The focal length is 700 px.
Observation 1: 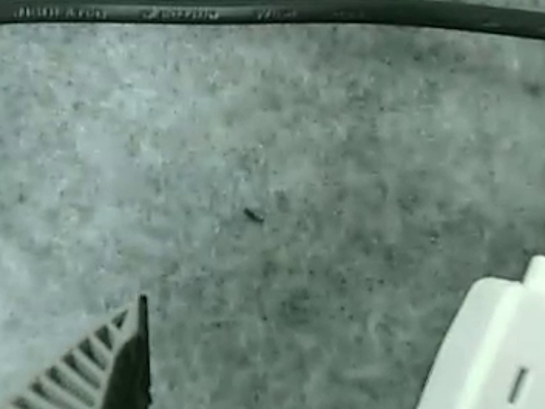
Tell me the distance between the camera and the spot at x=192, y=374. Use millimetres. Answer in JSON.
{"estimate_mm": 145}
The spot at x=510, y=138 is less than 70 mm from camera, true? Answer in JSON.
{"estimate": false}
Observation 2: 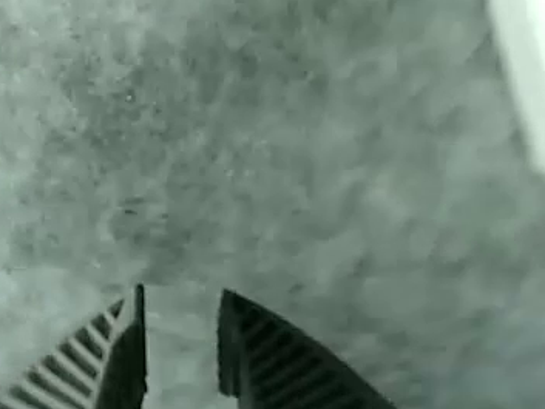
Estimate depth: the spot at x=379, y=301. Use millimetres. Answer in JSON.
{"estimate_mm": 138}
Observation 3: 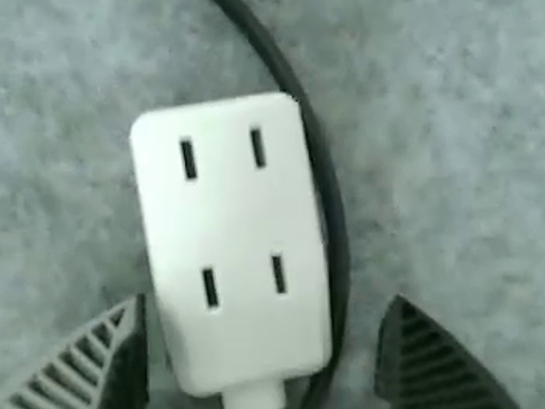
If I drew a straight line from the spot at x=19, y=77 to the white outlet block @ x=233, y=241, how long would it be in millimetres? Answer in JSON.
{"estimate_mm": 60}
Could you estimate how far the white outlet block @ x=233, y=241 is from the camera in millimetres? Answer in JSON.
{"estimate_mm": 117}
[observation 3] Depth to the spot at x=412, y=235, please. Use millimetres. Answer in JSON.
{"estimate_mm": 147}
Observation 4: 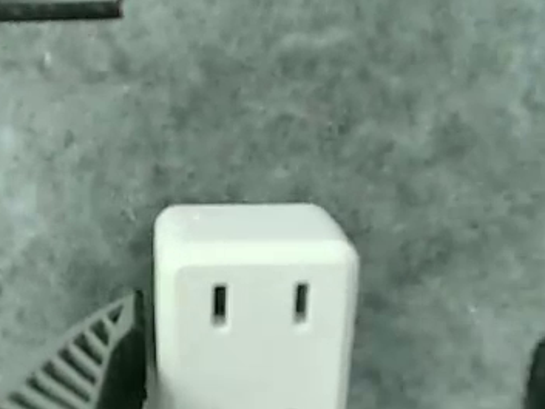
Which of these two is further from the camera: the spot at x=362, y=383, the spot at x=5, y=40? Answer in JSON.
{"estimate": "spot at x=362, y=383"}
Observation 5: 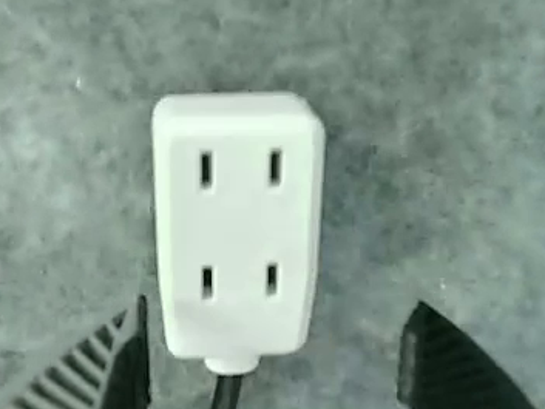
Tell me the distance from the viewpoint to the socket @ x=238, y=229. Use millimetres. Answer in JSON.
{"estimate_mm": 124}
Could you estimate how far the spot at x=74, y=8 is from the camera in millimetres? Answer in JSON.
{"estimate_mm": 130}
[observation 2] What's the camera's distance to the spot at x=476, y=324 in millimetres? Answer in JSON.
{"estimate_mm": 140}
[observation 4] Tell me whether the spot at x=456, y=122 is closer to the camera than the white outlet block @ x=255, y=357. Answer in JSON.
{"estimate": false}
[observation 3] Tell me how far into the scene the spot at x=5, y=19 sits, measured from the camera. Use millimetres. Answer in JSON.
{"estimate_mm": 142}
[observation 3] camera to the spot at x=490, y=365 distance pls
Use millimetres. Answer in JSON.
{"estimate_mm": 144}
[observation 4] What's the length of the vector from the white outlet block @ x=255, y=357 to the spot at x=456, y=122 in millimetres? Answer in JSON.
{"estimate_mm": 58}
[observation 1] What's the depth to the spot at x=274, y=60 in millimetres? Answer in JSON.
{"estimate_mm": 149}
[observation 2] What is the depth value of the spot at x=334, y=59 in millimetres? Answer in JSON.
{"estimate_mm": 131}
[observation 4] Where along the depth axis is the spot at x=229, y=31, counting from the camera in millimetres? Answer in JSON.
{"estimate_mm": 118}
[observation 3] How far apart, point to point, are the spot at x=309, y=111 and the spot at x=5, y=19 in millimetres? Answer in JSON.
{"estimate_mm": 66}
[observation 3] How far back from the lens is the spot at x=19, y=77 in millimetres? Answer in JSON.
{"estimate_mm": 139}
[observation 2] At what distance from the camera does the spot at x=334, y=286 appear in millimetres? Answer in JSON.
{"estimate_mm": 137}
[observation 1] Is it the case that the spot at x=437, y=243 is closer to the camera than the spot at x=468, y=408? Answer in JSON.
{"estimate": false}
